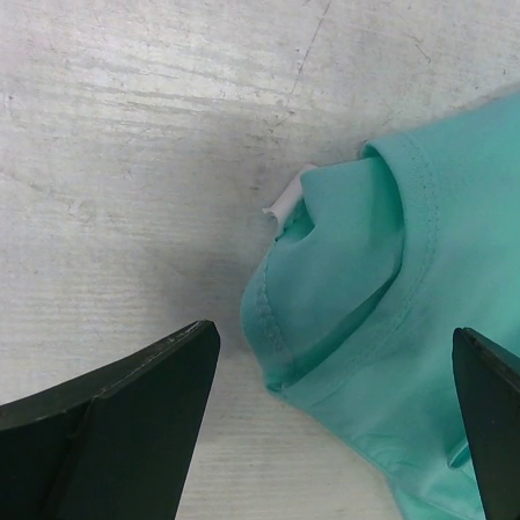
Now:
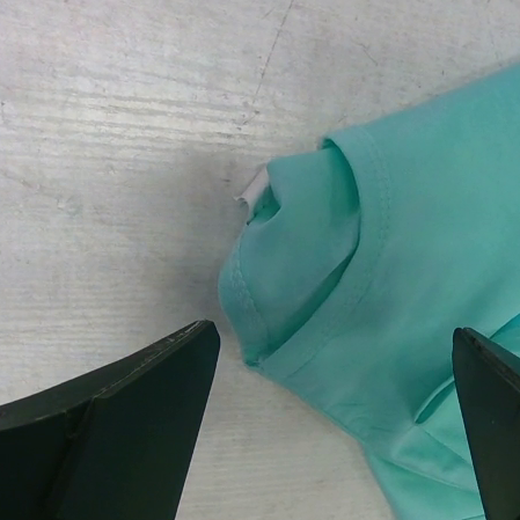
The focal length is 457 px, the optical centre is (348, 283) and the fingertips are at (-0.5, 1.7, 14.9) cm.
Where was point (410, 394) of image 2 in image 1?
[445, 429]
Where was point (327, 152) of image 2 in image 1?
[369, 162]
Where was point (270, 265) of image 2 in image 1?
[299, 287]
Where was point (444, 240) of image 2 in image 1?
[494, 264]
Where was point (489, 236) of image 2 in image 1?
out of view
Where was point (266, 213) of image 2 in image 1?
[298, 229]
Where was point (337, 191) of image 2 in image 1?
[379, 206]
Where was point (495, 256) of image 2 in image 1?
out of view
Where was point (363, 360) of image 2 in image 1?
[395, 391]
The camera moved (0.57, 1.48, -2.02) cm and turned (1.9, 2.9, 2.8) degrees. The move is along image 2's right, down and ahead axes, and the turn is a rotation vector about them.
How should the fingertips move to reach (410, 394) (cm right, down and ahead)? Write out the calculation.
In image 1: (445, 429)
Lens distortion: small
Corrected for the turn = (445, 429) rotated by (-1.9, -2.9, -2.8) degrees = (429, 440)
Disparity in y = 440 - 394 = 46 px
Pixels from centre = 440 - 283 = 157 px
Depth = (focal length * move down - pixels from centre * move ahead) / disparity = (457 * 1.48 - 157 * (-2.02)) / 46 = (676.36 - (-317.14)) / 46 = 993.5 / 46 = 21.6 cm
Right of the camera = (x - centre x) * depth / focal length = (410 - 348) * 21.6 / 457 = 2.9 cm
Down from the camera = (y - centre y) * depth / focal length = (394 - 283) * 21.6 / 457 = 5.2 cm
From the fingertips = (right, down, depth) - fingertips = (2.9, 5.2, 21.6) - (-0.5, 1.7, 14.9) = (3.4, 3.5, 6.7) cm
Between the fingers? no
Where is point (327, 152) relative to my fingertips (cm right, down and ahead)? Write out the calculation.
In image 1: (369, 162)
Lens distortion: small
Corrected for the turn = (369, 162) rotated by (-1.9, -2.9, -2.8) degrees = (340, 178)
Disparity in y = 178 - 152 = 26 px
Pixels from centre = 178 - 283 = -105 px
Depth = (focal length * move down - pixels from centre * move ahead) / disparity = (457 * 1.48 - (-105) * (-2.02)) / 26 = (676.36 - 212.1) / 26 = 464.26 / 26 = 17.9 cm
Right of the camera = (x - centre x) * depth / focal length = (327 - 348) * 17.9 / 457 = -0.8 cm
Down from the camera = (y - centre y) * depth / focal length = (152 - 283) * 17.9 / 457 = -5.1 cm
From the fingertips = (right, down, depth) - fingertips = (-0.8, -5.1, 17.9) - (-0.5, 1.7, 14.9) = (-0.3, -6.8, 3.0) cm
Between the fingers? no
